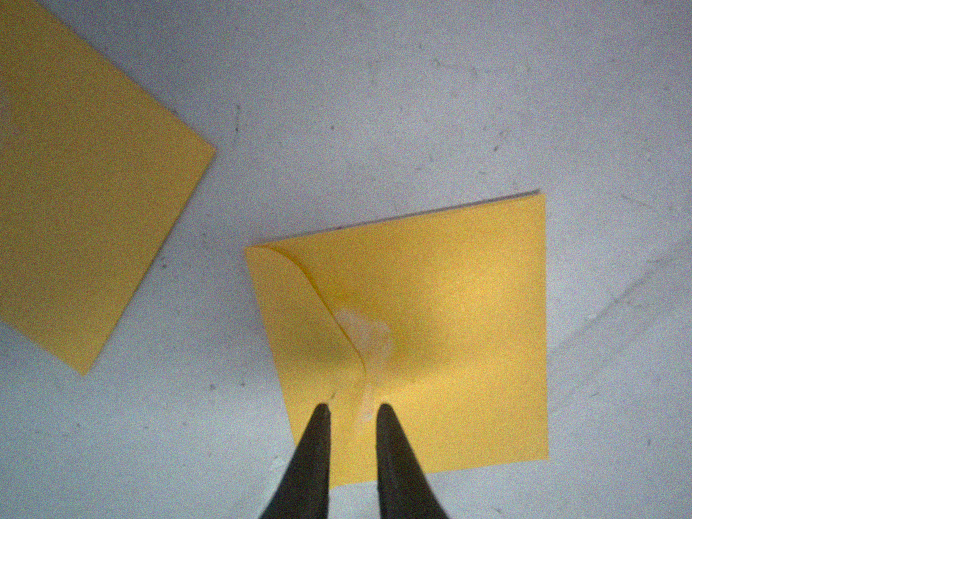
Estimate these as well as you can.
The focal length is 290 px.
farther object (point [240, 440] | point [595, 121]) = point [240, 440]
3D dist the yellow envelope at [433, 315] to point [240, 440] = 102 mm
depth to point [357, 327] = 117 mm
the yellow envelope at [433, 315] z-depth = 114 mm
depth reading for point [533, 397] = 119 mm
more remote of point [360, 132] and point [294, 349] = point [294, 349]
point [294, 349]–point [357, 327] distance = 28 mm
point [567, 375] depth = 116 mm
